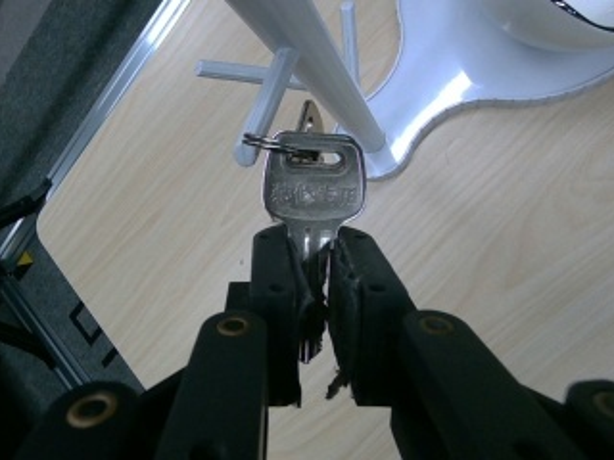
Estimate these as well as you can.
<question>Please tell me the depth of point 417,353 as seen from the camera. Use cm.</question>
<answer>Roughly 6.7 centimetres.</answer>
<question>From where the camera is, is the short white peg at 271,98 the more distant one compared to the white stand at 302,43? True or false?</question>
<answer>false</answer>
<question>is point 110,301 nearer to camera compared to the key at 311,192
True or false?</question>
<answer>false</answer>
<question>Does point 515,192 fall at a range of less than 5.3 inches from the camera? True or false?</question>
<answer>false</answer>
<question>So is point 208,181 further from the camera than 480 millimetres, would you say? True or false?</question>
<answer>false</answer>
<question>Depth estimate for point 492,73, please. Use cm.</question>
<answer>The camera is 28.8 centimetres from point 492,73.</answer>
